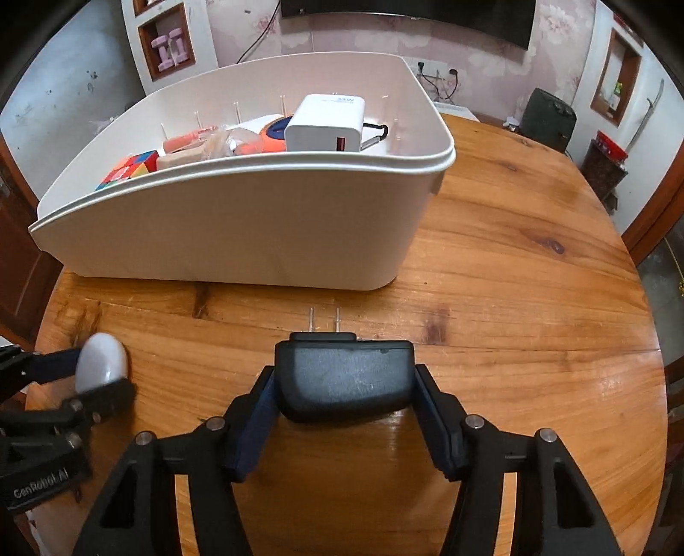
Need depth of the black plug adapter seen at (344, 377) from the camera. Looking through the camera, the black plug adapter seen at (344, 377) is about 9.7 cm away.
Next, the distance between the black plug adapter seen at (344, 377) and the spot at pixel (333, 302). Taking depth into account, the black plug adapter seen at (344, 377) and the spot at pixel (333, 302) are 5.1 cm apart.
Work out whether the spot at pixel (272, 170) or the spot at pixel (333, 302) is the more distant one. From the camera's viewpoint, the farther of the spot at pixel (272, 170) and the spot at pixel (333, 302) is the spot at pixel (333, 302).
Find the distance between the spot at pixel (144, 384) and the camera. The camera sees the spot at pixel (144, 384) at a depth of 11.5 cm.
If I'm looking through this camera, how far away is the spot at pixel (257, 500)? The image puts the spot at pixel (257, 500) at a depth of 9.2 cm.
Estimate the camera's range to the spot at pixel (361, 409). Relative to the camera, the spot at pixel (361, 409) sits at a depth of 9.5 cm.
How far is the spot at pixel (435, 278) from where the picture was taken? The spot at pixel (435, 278) has a depth from the camera of 14.6 cm.
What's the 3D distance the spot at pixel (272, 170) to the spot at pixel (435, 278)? Measured in 3D, the distance from the spot at pixel (272, 170) to the spot at pixel (435, 278) is 11.0 cm.
